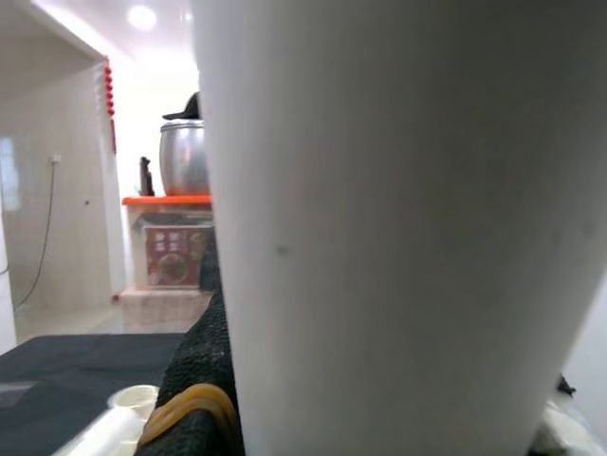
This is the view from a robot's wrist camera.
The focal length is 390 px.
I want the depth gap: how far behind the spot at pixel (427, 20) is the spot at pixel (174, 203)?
95.0 centimeters
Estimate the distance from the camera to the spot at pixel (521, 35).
3.8 centimeters
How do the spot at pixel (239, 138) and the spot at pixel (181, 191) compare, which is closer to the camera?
The spot at pixel (239, 138)
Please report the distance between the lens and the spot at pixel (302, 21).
4.2 centimeters
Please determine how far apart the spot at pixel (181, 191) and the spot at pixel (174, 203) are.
4.2 centimeters
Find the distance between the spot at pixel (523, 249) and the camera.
4.7 centimeters
